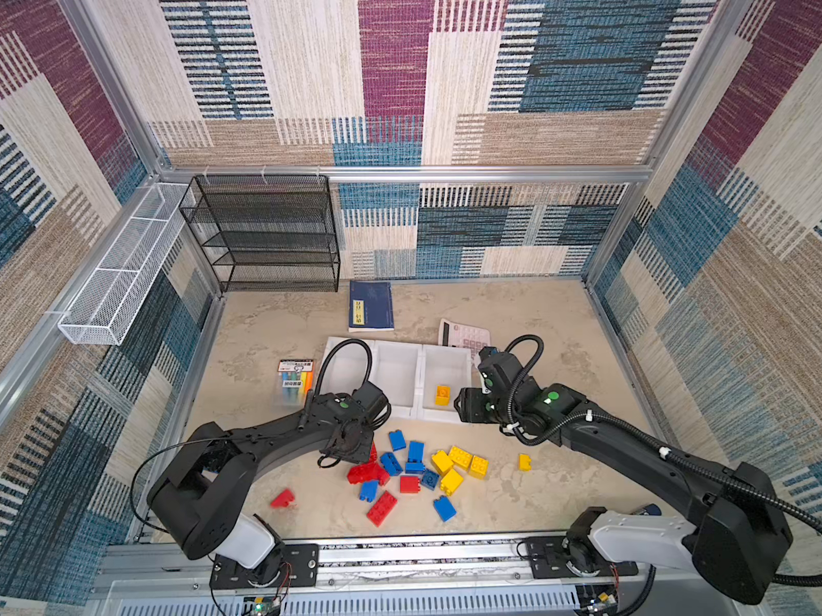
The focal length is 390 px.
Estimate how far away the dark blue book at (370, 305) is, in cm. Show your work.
Endpoints: (349, 305), (392, 305)
Real size: about 12.7 cm
Size in pixels = 392 - 349 = 43 px
Depth = focal length * real size / size in pixels = 390 * 12.7 / 43 = 115.2 cm
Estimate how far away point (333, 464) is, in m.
0.74
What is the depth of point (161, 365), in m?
0.97
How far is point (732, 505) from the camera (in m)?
0.41
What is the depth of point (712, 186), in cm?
79.2
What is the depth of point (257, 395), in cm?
99.9
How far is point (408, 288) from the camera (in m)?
1.21
